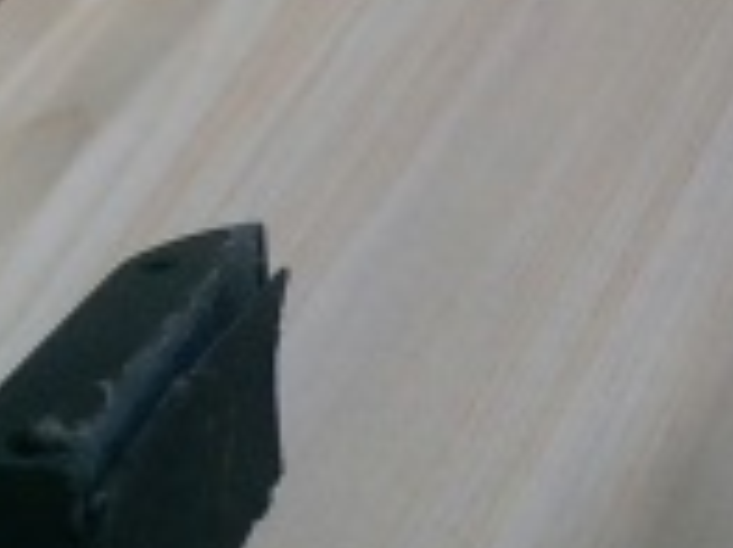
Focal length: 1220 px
Pick the farther one: the surface at (103, 338) or the surface at (635, 114). Answer in a sentence.
The surface at (635, 114) is the farther one.
Pick the farther one: the surface at (204, 260) or the surface at (92, 36). Answer in a sentence.
The surface at (92, 36) is the farther one.
Depth of the surface at (299, 125) from the viewer, in centimeters? Answer in a sentence.
It's 19.2 cm away.
